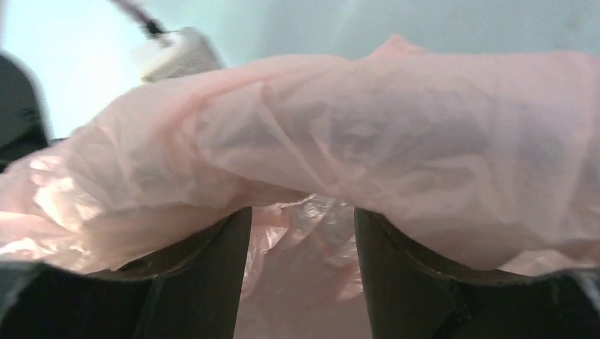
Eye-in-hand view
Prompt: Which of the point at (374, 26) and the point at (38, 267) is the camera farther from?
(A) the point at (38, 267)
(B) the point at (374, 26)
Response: B

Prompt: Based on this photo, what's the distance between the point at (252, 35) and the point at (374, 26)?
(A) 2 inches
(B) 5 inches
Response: B

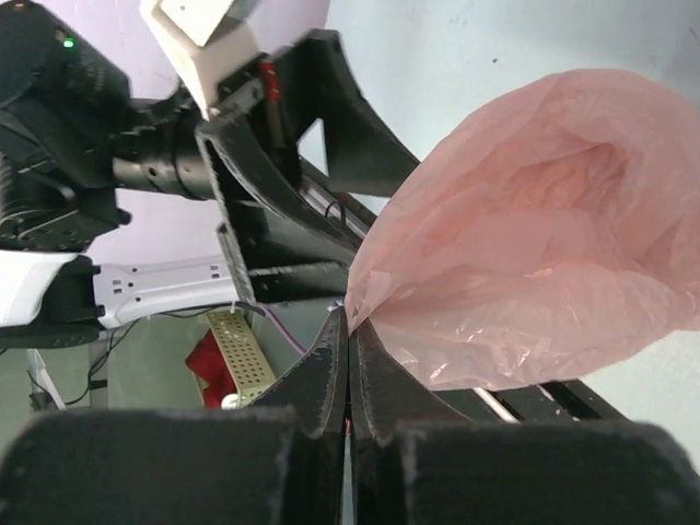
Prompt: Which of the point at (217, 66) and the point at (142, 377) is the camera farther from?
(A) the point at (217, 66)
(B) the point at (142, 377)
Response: B

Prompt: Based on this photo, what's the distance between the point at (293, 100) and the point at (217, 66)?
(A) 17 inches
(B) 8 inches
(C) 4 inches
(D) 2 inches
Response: D

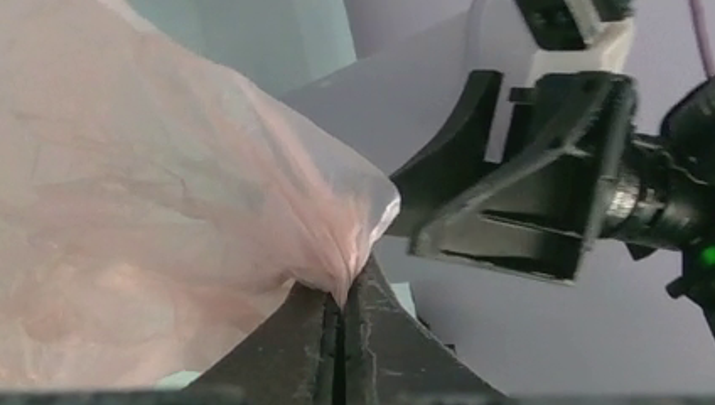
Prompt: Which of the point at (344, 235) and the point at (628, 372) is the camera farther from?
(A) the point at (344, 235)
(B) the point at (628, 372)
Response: B

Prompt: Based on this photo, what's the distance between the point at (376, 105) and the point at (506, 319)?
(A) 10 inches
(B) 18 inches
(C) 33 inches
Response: B

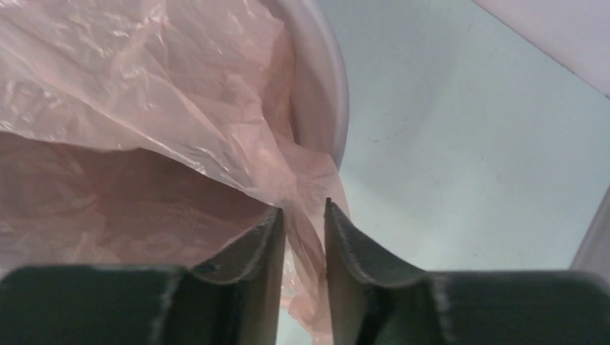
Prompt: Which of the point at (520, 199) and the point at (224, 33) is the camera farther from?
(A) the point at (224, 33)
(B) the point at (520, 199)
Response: B

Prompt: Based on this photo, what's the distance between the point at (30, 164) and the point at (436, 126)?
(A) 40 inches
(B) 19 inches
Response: B

